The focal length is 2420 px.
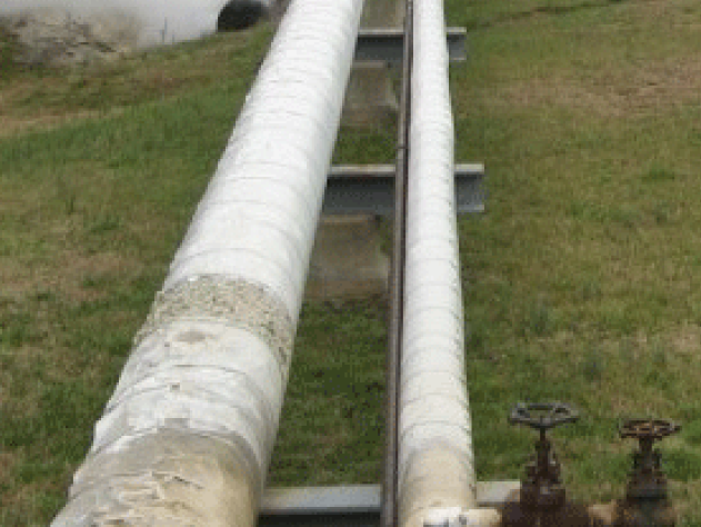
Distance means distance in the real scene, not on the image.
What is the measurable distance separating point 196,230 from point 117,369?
121 inches

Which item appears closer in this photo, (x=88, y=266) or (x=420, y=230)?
(x=420, y=230)

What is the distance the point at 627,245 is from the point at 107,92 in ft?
22.4

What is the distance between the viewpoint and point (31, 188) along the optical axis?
12.1 meters

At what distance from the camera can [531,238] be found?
32.8 feet

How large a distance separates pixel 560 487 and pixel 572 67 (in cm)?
956

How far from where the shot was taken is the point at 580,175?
11096mm

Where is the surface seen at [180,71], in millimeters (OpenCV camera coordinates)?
(-1136, -1280, 16161)

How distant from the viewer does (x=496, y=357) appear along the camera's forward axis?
27.3 feet

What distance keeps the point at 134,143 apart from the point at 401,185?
5054mm

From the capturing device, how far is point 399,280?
6667 mm

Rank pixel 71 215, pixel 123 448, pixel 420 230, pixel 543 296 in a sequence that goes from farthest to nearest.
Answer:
1. pixel 71 215
2. pixel 543 296
3. pixel 420 230
4. pixel 123 448

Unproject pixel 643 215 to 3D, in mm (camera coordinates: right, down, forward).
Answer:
(1233, -203, 10161)

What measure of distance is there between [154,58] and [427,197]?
10.1 metres

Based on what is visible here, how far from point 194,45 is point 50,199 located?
601cm

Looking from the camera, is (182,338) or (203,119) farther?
(203,119)

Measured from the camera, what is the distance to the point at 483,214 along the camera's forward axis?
10530 mm

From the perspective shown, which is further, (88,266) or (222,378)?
(88,266)

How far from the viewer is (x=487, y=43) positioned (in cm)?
1528

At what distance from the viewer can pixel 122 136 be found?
13271 millimetres

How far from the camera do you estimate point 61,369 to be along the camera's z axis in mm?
8569

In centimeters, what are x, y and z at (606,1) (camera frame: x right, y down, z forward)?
(177, -181, 1668)

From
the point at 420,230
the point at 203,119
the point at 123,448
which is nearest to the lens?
the point at 123,448
